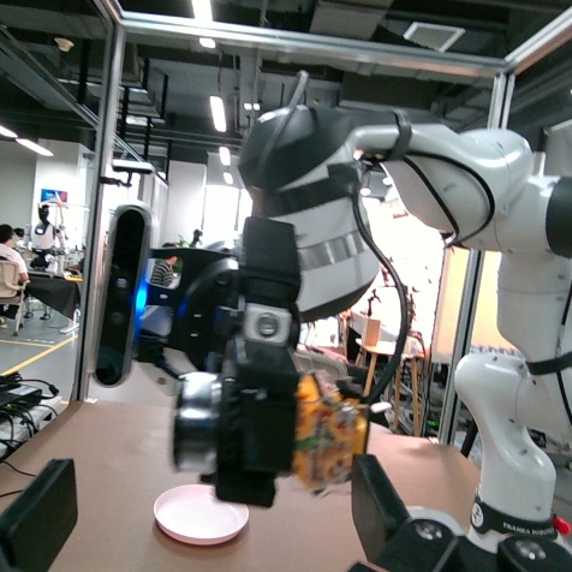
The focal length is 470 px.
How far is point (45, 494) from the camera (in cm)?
12.7
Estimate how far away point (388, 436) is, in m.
1.50
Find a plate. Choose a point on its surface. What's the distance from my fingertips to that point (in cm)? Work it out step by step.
Where the fingertips would meet: at (216, 464), depth ≈ 16.4 cm
Plate: at (189, 512), depth ≈ 89.6 cm
Forward = object depth - fingertip depth = 89.6 - 16.4 = 73.2 cm
Right of the fingertips ≈ -9.8 cm
Down from the fingertips ≈ 37.0 cm
Distance = √(forward² + right² + down²) = √(73.2² + (-9.8)² + 37.0²) = 82.6 cm
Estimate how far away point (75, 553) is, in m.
0.76
